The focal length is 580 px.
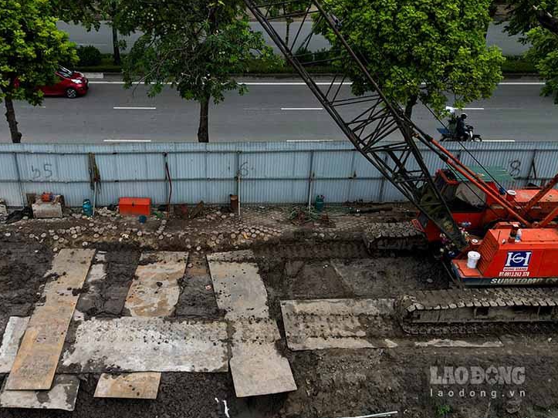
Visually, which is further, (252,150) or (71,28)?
(71,28)

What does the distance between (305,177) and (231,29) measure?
5133 mm

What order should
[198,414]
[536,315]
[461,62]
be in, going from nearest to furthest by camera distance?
[198,414], [536,315], [461,62]

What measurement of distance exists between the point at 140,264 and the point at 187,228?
221 cm

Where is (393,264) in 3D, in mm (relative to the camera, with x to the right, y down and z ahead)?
(3228, 1570, 16389)

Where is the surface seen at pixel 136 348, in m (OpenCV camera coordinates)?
(-3.16, 3.09, 12.73)

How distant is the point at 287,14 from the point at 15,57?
9.49 metres

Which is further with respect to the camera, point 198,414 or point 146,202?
point 146,202

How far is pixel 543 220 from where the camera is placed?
14159 mm

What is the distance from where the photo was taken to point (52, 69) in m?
18.1

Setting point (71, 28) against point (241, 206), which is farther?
point (71, 28)

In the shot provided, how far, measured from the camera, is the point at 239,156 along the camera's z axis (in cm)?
1802

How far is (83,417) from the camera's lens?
11.3 m

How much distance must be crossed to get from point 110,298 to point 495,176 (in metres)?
10.8

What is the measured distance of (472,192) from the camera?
15270mm

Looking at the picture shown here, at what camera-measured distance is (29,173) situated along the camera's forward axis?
696 inches

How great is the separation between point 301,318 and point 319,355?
1290 mm

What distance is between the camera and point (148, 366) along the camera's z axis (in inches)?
483

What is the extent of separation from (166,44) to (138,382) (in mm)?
10273

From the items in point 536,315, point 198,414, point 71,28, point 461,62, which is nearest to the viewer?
point 198,414

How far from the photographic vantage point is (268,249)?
1692cm

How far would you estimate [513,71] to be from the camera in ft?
108

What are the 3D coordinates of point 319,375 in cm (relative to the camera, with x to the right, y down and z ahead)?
(87, 357, 1245)
